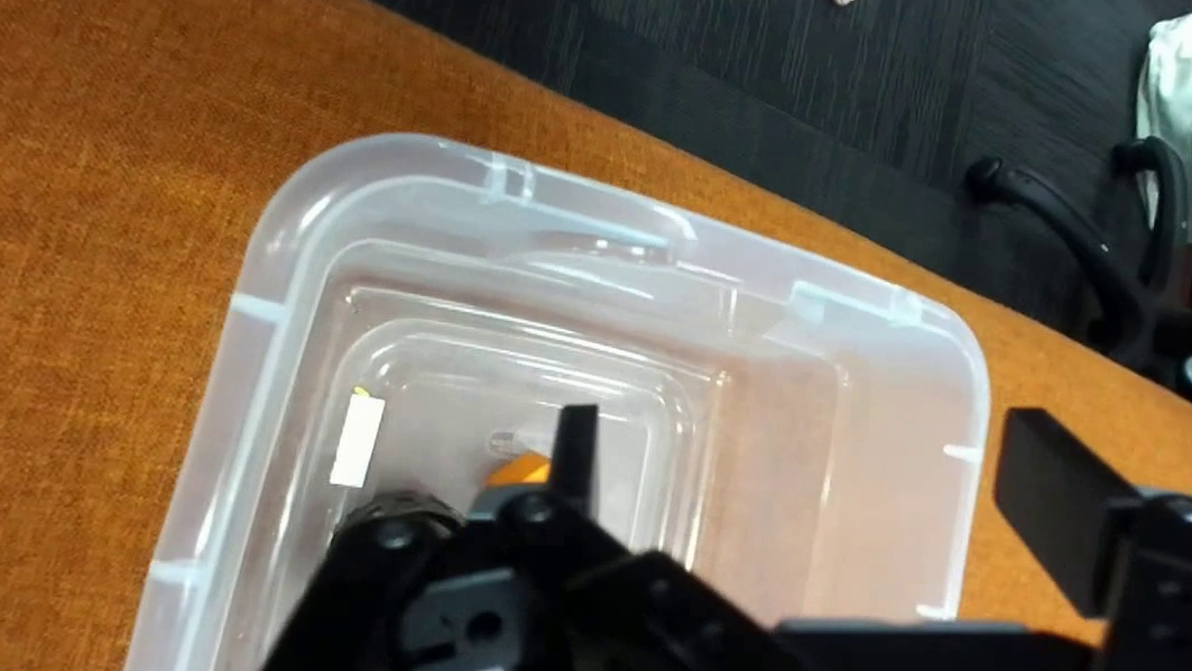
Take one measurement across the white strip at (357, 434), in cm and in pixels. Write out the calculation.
Physical size ≈ 3.8 cm
Opposite edges: (345, 486), (368, 395)
Apparent size = sqrt((368 - 345)^2 + (486 - 395)^2) = 94 px
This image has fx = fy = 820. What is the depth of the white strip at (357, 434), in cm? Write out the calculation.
Depth = focal length * physical size / apparent size = 820 * 3.8 / 94 = 33.1 cm
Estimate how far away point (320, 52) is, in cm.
33.7
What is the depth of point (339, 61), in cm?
34.1
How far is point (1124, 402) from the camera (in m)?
0.663
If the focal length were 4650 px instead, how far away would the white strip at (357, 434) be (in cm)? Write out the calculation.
Depth = focal length * physical size / apparent size = 4650 * 3.8 / 94 = 188.0 cm
